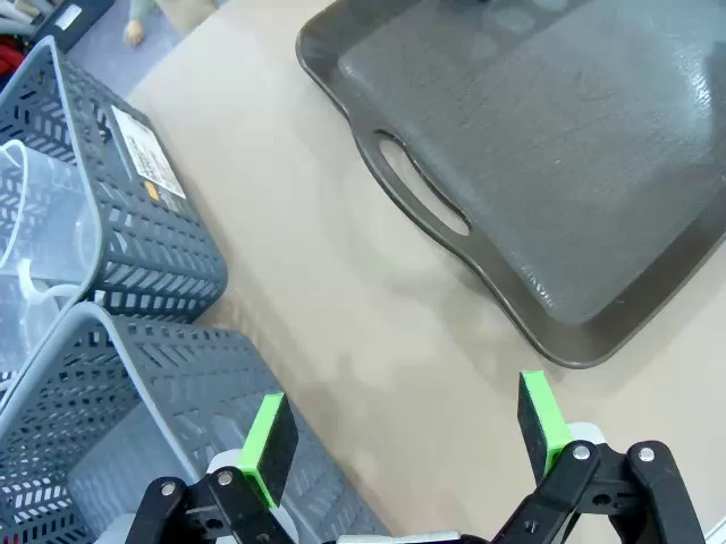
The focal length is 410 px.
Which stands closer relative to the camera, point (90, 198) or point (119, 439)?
point (90, 198)

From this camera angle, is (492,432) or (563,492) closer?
(563,492)

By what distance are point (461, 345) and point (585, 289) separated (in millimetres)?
82

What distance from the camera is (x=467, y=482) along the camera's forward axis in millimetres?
228

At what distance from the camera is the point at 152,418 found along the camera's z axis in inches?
10.99

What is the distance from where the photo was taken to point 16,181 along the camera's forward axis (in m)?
0.229

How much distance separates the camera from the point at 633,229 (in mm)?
213

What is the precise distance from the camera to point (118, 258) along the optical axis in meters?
0.165

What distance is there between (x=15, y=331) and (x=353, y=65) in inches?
13.93

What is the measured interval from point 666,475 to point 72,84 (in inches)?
12.93

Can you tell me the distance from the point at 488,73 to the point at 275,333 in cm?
22.6

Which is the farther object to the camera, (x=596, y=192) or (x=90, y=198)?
(x=596, y=192)

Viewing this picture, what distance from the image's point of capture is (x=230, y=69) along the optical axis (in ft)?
0.982

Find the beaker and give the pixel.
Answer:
(34, 227)

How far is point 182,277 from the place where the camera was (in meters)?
0.224

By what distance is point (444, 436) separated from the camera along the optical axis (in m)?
0.235

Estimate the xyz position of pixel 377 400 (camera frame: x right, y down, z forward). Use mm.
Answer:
(8, 75, 247)

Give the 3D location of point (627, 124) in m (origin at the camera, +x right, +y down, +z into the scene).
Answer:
(0.172, -0.101, 0.218)
